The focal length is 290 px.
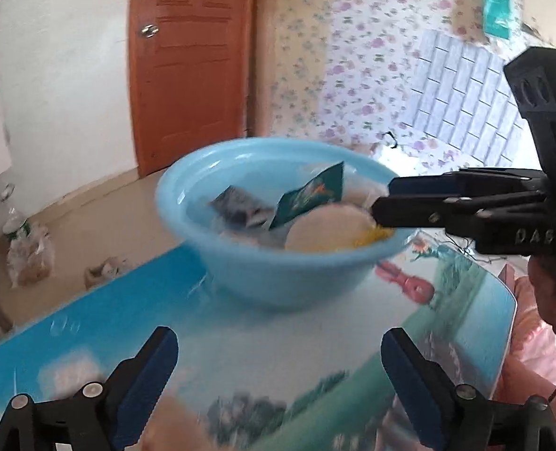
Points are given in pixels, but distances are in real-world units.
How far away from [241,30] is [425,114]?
130.4 centimetres

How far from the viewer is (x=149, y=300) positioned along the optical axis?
25.6 cm

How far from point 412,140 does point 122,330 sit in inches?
64.34

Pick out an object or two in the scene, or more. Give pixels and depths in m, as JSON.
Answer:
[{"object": "printed tabletop", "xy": [324, 350], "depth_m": 0.224}, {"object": "light blue basin", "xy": [276, 267], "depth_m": 0.173}]

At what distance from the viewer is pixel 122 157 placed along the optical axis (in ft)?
4.807

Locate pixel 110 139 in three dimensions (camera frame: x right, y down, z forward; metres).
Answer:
(-0.916, -0.492, 1.353)

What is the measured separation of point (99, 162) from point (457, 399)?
1.709 m

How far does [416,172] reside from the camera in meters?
1.522

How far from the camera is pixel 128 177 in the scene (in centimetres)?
153.9

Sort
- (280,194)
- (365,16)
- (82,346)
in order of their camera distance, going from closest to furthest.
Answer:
1. (82,346)
2. (280,194)
3. (365,16)

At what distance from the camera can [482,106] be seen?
1108mm

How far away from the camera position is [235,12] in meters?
1.529

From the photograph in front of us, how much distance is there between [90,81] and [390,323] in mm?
1584

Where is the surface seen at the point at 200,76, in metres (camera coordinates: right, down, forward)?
(-0.483, -0.954, 1.612)

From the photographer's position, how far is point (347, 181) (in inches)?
10.01

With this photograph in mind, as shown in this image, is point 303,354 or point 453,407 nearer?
point 453,407

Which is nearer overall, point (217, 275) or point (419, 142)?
point (217, 275)

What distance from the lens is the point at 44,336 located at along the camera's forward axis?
0.655 feet
